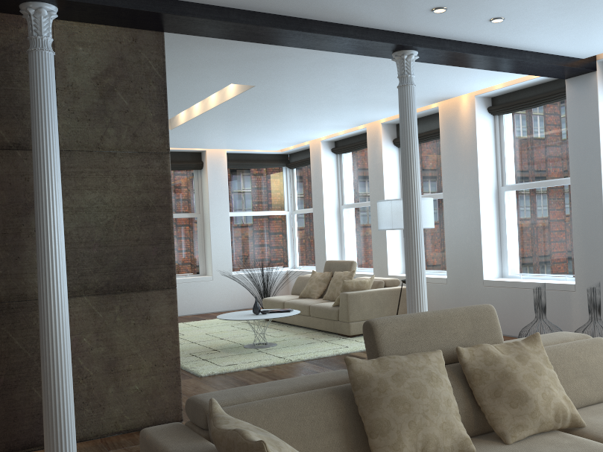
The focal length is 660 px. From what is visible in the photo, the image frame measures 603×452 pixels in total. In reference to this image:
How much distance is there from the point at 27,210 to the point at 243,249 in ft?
27.8

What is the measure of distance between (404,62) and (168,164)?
2230mm

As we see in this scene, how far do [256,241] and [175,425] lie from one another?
10341 mm

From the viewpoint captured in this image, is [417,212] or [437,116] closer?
[417,212]

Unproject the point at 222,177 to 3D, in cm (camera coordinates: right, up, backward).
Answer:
(-147, 90, -1243)

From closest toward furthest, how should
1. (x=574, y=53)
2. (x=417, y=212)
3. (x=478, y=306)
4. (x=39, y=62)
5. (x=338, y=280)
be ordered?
(x=478, y=306), (x=39, y=62), (x=417, y=212), (x=574, y=53), (x=338, y=280)

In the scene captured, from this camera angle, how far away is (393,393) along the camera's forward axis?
2703 millimetres

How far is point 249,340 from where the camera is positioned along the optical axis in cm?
854

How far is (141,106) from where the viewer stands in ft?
16.0

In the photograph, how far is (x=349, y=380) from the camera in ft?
9.64

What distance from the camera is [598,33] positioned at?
571 cm

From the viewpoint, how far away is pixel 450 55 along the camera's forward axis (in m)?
5.89

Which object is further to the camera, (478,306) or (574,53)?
(574,53)

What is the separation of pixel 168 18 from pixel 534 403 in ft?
11.3

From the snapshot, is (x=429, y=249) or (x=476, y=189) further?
(x=429, y=249)

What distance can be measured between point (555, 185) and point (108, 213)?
5.20m

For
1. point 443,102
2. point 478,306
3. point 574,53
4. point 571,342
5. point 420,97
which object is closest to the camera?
point 478,306

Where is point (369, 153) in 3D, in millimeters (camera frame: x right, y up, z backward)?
(1068, 1136, -10367)

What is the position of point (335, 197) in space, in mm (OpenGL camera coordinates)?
(614, 505, -11793)

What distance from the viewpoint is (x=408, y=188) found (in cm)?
568

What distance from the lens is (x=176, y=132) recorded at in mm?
10096

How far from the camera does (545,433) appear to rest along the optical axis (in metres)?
2.94

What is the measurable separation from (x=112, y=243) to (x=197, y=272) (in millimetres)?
7786
